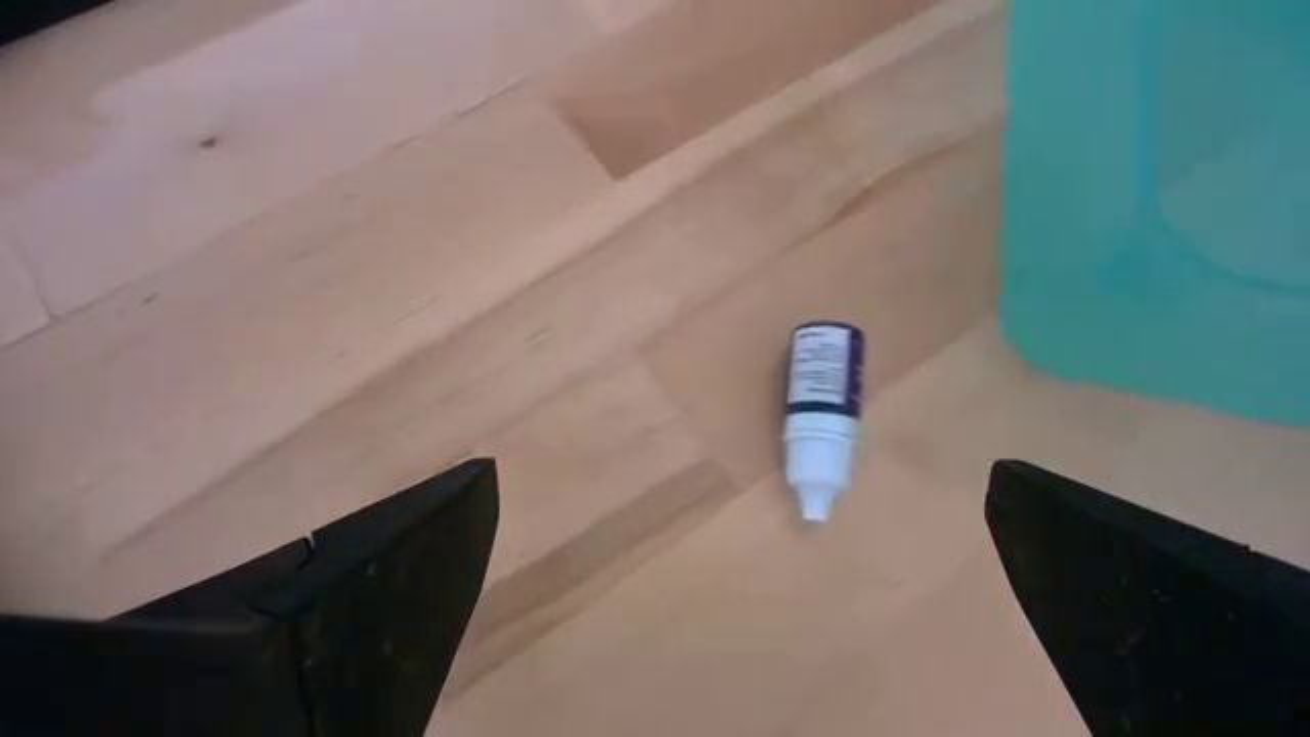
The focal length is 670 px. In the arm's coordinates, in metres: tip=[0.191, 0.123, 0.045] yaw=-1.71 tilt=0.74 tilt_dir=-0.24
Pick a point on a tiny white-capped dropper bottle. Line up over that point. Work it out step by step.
Tiny white-capped dropper bottle: at (825, 381)
Spot straight below the gripper: (686, 536)
Gap right in the image ≈ 0.031 m
Gap up in the image ≈ 0.033 m
Image right, in the arm's axes = (cos(yaw), sin(yaw)) = (cos(-1.71), sin(-1.71)) = (-0.139, -0.990)
Image up, in the arm's axes = (-sin(yaw), cos(yaw)) = (0.990, -0.139)
Move = gap right × image right + gap up × image up = 0.031 × (-0.139, -0.990) + 0.033 × (0.990, -0.139) = (0.028, -0.035) m
Goal = tip + move = (0.191, 0.123) + (0.028, -0.035) = (0.219, 0.088) m
Length of the move = √(0.028² + (-0.035)²) = 0.045 m
Lined up to begin with (within 0.02 m)? 0.045 ≥ 0.02, so no
